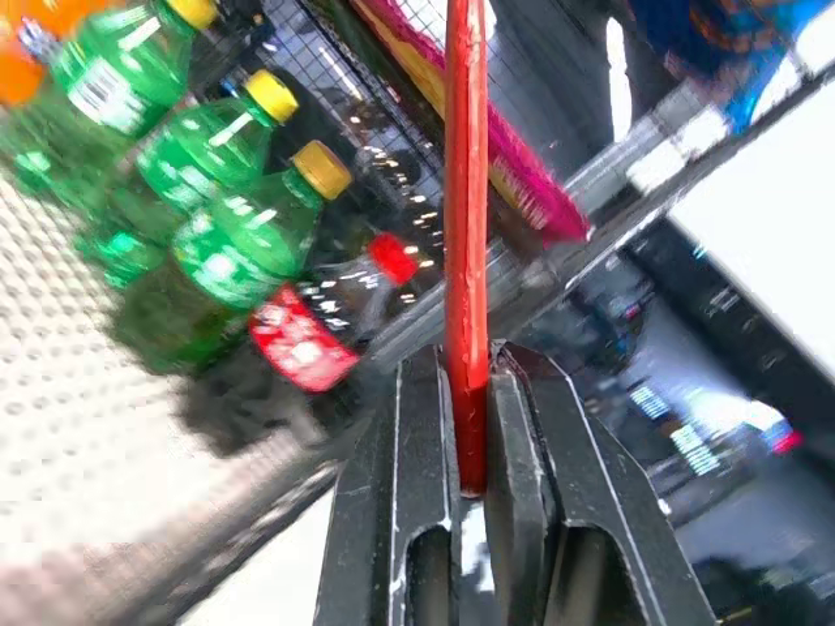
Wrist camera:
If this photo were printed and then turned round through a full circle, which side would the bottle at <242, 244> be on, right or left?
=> left
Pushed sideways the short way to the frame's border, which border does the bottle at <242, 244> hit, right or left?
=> left
